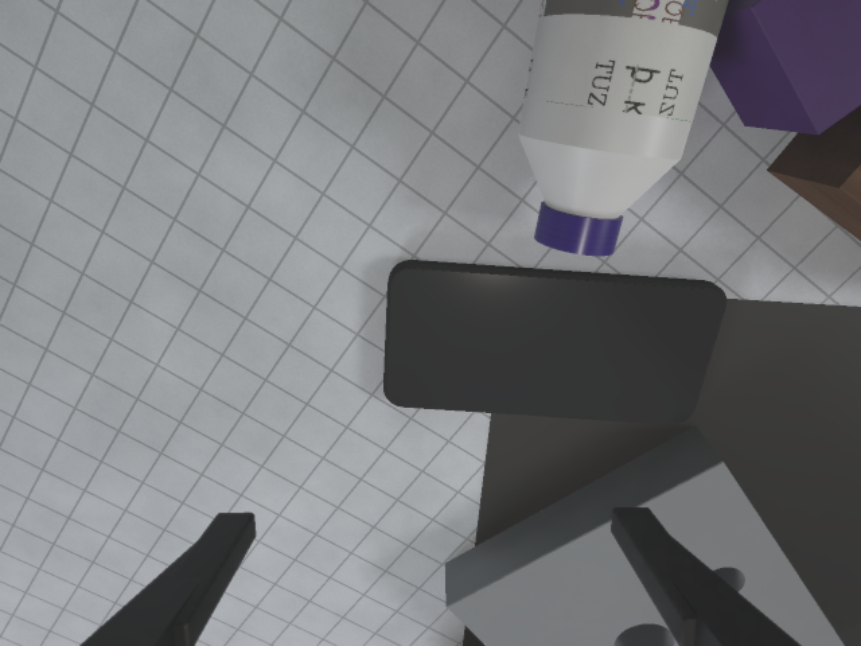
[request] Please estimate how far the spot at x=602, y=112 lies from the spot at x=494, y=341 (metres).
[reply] 0.110
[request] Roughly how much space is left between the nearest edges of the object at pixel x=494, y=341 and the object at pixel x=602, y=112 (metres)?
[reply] 0.019
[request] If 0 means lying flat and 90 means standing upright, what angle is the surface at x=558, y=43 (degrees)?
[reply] 56
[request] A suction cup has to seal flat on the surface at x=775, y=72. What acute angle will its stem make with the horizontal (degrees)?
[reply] 0
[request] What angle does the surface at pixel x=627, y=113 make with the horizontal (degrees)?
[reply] 2
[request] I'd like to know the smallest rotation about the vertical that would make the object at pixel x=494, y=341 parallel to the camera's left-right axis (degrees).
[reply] 4
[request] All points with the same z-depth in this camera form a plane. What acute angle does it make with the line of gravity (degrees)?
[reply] 67
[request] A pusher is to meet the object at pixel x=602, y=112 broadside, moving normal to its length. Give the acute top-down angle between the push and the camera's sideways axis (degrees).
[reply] 6
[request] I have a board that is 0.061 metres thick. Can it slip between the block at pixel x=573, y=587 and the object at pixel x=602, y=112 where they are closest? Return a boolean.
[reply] True
